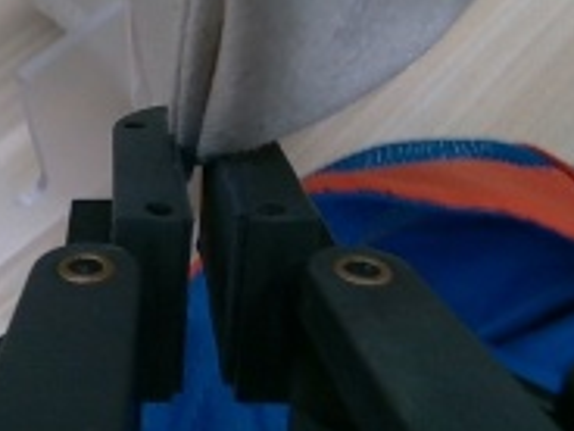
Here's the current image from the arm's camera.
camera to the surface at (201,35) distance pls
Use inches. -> About 3.6 in.
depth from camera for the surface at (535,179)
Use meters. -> Maybe 0.163 m.
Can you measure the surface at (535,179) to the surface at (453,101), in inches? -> Around 2.4 in, point to point.
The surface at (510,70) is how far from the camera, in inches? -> Estimated at 8.9 in.
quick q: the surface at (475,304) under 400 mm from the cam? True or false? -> True.
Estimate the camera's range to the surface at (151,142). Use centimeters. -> 10.2 cm or so.
